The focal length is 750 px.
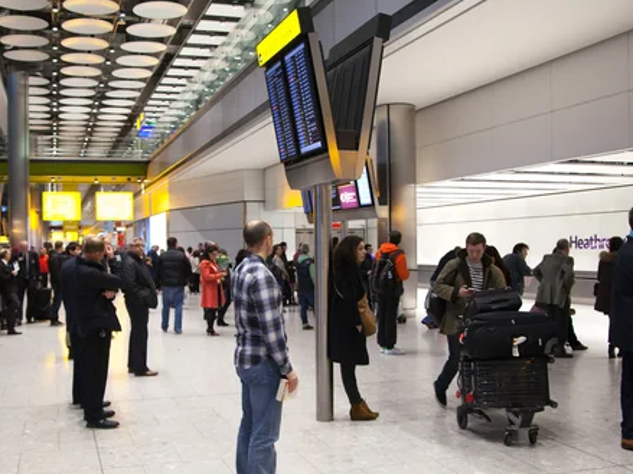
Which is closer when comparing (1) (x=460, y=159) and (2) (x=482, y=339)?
(2) (x=482, y=339)

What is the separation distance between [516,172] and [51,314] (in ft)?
32.5

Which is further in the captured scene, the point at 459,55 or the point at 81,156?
the point at 81,156

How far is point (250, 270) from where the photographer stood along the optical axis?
4.18 meters

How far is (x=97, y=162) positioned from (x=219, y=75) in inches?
668

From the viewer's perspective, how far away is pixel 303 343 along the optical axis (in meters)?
12.0

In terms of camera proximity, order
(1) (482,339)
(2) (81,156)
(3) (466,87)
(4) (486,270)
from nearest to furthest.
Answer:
(1) (482,339) < (4) (486,270) < (3) (466,87) < (2) (81,156)

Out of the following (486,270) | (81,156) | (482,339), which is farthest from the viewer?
(81,156)

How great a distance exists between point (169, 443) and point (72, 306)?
4.85ft

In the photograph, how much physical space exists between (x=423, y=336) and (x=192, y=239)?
1947 centimetres

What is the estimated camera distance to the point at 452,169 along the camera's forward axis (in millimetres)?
15467

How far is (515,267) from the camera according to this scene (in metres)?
12.4

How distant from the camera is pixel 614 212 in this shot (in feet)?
61.2

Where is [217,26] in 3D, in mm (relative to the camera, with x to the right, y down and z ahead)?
(-2647, -5591, 19970)

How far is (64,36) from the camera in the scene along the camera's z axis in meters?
20.9

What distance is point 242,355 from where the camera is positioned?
4140mm

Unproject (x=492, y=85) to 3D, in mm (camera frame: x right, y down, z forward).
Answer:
(3226, -2777, 13901)

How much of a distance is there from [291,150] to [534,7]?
447 cm

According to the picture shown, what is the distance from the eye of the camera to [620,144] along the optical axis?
1100cm

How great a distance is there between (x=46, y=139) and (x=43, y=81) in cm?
981

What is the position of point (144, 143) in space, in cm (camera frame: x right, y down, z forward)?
(-807, -440, 3515)

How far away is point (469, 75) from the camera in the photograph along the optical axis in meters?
13.2
